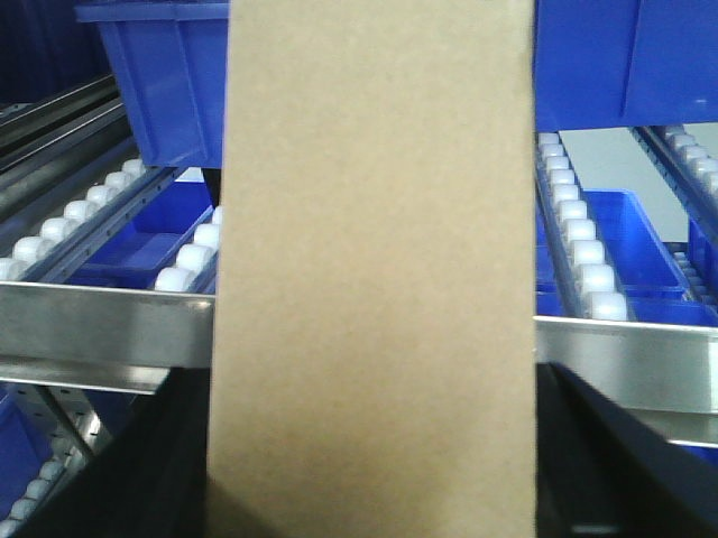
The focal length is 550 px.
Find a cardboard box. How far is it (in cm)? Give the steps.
Location: (376, 257)
Edges: (219, 269), (533, 269)
Size in the image = 533 − 219 = 314 px
Physical size ≈ 4.8 cm
Depth = focal length × physical size ÷ size in the image = 550 × 4.8 ÷ 314 = 8.4 cm
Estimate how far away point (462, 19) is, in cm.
8.8
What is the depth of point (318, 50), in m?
0.09
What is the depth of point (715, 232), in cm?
50.4
